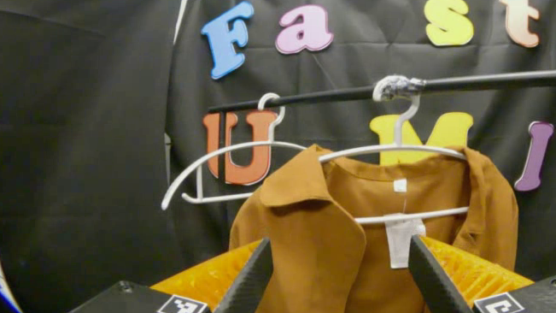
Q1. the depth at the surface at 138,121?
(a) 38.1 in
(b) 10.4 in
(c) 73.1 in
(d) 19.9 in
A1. a

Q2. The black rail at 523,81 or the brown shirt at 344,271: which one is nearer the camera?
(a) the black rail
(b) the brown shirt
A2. a

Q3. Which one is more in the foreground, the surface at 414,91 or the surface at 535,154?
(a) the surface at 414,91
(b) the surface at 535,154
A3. a

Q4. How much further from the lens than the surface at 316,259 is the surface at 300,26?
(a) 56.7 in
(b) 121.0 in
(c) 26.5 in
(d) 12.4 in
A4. c

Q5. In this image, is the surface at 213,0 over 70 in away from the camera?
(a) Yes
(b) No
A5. b

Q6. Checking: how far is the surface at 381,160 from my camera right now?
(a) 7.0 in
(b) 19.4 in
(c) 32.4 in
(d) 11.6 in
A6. c

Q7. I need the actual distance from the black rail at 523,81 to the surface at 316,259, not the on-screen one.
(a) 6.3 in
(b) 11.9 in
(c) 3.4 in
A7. b

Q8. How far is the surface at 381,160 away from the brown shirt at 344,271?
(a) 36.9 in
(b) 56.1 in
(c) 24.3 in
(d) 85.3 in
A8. c

